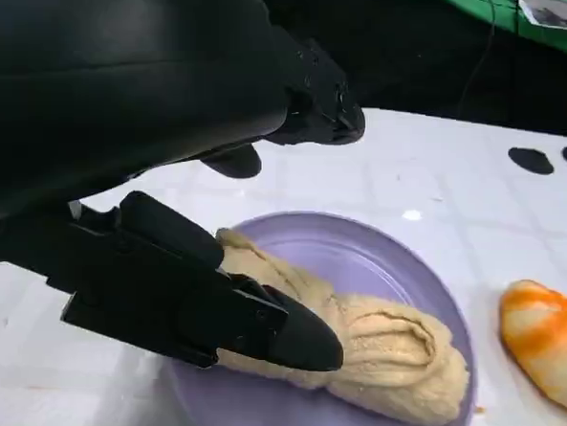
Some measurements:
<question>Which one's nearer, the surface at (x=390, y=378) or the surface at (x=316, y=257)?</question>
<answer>surface at (x=390, y=378)</answer>
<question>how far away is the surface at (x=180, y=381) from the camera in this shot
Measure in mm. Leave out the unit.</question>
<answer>215</answer>
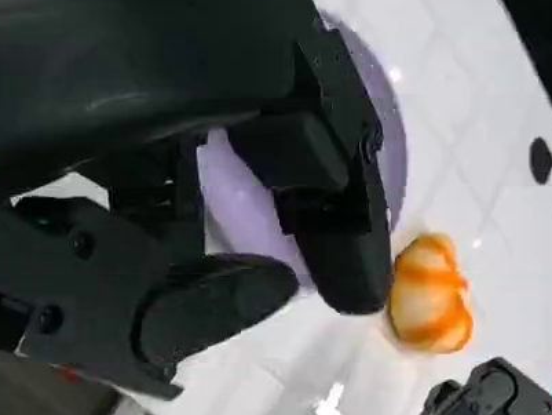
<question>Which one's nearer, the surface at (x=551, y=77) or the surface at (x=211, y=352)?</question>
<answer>surface at (x=211, y=352)</answer>
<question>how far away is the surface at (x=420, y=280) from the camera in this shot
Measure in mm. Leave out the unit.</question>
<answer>439</answer>
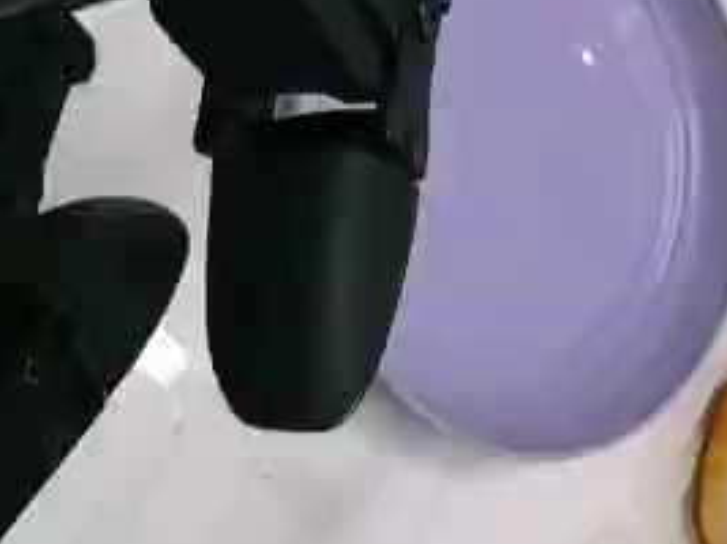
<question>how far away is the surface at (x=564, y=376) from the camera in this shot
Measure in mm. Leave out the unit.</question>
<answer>370</answer>
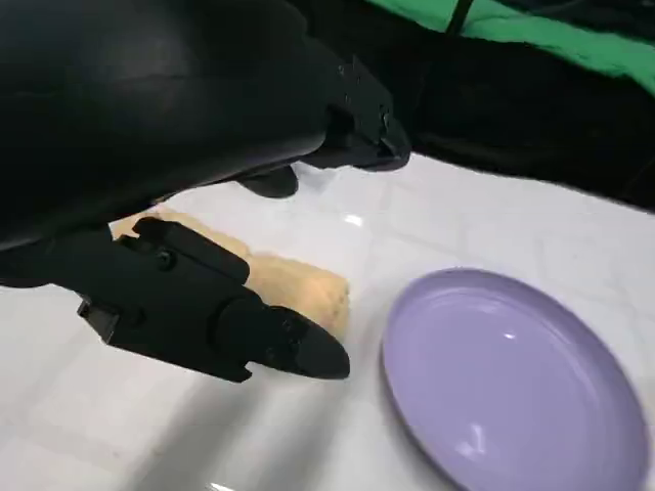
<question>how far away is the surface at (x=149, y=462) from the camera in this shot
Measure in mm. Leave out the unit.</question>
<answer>234</answer>
